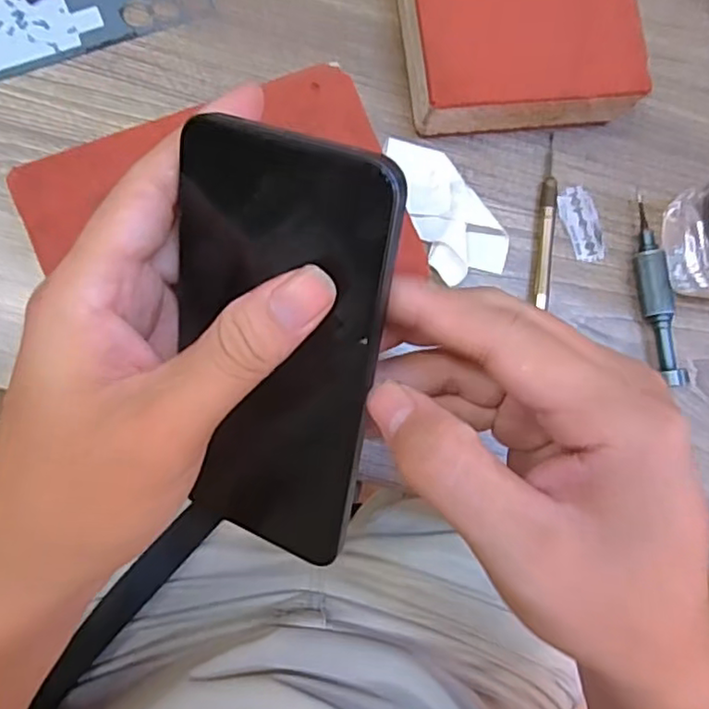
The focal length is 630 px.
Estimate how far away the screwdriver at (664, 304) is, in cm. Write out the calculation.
Opposite edges: (638, 200), (683, 387)
Physical size parallel to the image plane ≈ 10.2 cm
Size in the image = sqrt((683 - 638)^2 + (387 - 200)^2) = 192 px
Depth = focal length * physical size / size in the image = 630 * 10.2 / 192 = 33.5 cm
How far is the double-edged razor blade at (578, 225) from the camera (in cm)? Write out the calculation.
Opposite edges: (567, 187), (596, 263)
Physical size parallel to the image plane ≈ 4.5 cm
Size in the image = sqrt((596 - 567)^2 + (263 - 187)^2) = 81 px
Depth = focal length * physical size / size in the image = 630 * 4.5 / 81 = 35.0 cm
